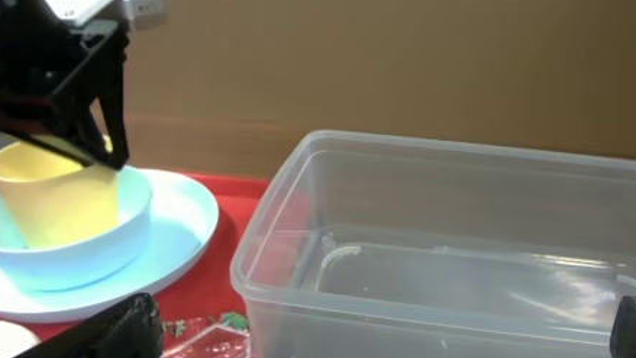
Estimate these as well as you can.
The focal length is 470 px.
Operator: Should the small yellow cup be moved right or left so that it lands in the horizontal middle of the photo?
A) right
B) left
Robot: A) right
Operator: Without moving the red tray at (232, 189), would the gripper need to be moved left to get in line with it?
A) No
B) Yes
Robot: B) Yes
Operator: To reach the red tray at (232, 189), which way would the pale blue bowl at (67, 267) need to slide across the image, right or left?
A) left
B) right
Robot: B) right
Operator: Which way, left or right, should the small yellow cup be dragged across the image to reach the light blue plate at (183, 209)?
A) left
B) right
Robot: B) right
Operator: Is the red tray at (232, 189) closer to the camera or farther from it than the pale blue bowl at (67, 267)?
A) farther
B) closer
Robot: A) farther
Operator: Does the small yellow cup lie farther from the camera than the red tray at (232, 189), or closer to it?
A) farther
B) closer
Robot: B) closer
